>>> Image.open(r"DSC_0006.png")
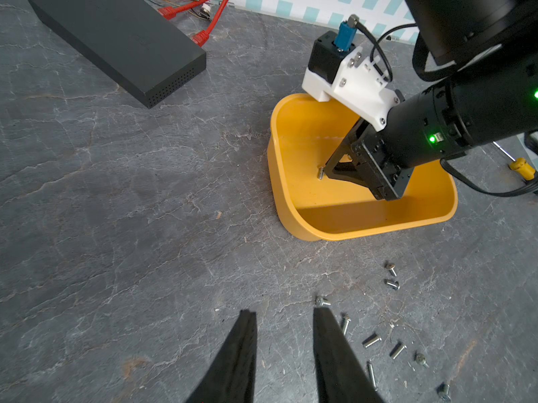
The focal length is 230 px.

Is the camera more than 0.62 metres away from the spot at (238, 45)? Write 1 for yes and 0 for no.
0
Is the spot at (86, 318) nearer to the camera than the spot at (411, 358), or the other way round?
the spot at (86, 318)
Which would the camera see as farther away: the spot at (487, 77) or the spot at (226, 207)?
the spot at (226, 207)
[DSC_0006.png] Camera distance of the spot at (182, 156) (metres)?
0.266 metres
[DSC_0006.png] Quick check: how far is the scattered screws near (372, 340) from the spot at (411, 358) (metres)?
0.059 metres
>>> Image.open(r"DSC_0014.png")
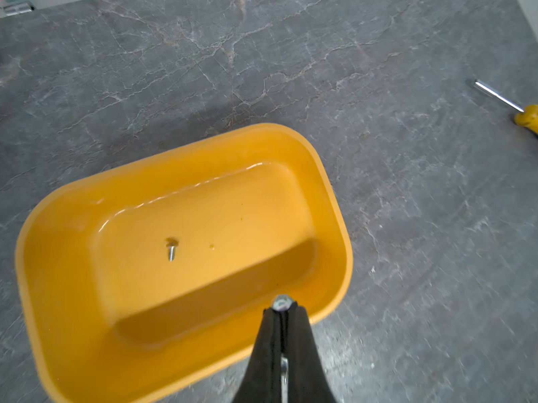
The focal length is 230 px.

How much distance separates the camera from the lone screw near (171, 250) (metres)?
0.239 metres
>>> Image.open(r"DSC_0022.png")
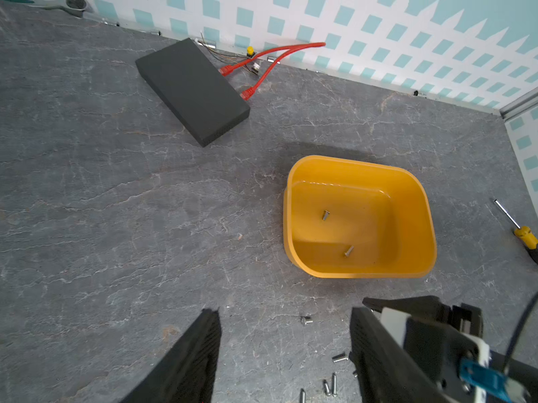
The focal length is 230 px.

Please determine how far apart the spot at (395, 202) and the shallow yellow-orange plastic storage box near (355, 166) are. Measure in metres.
0.127 metres
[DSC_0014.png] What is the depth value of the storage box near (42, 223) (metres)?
0.184 metres
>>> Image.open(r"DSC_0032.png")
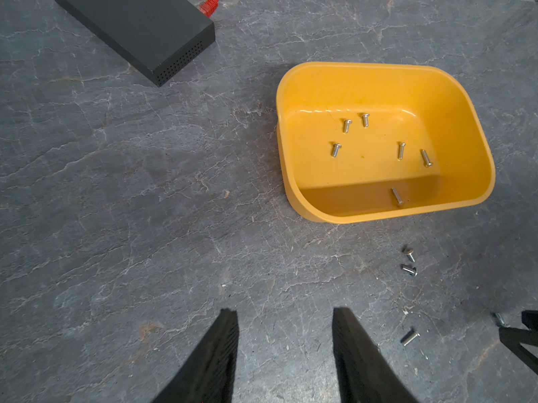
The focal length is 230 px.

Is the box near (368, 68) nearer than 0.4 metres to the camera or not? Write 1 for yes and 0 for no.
1
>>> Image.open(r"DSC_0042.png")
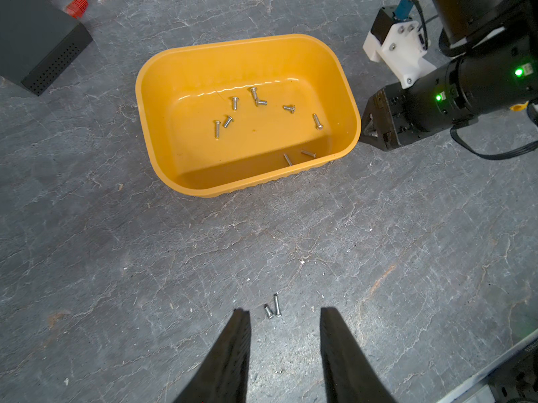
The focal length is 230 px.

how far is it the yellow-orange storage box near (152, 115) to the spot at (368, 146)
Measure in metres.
0.299 metres
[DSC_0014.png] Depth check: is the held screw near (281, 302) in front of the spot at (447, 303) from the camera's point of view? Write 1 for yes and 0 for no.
1
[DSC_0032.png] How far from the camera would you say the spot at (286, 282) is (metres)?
0.243 metres
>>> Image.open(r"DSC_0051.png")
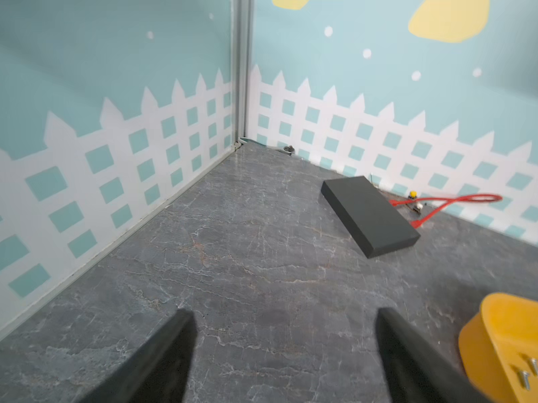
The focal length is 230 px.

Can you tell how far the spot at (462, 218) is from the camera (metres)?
0.434 metres
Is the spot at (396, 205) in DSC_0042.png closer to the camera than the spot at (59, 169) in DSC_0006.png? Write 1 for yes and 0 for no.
0
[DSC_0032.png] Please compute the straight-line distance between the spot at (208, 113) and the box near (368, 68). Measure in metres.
0.192 metres
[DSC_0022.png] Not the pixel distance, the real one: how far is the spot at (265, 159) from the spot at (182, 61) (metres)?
0.200 metres
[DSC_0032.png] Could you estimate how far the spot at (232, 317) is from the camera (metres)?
0.090 metres
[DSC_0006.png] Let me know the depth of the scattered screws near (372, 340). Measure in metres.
0.250 metres
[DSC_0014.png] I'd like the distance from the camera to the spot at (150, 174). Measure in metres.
0.204 metres
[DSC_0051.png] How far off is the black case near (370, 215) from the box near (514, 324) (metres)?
0.202 metres
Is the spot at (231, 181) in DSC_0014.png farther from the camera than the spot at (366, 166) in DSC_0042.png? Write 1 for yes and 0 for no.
0
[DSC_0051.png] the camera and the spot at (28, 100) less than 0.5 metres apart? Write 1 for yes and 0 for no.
1
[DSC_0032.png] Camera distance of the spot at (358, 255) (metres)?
0.262 metres
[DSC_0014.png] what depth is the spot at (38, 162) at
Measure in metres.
0.248 metres
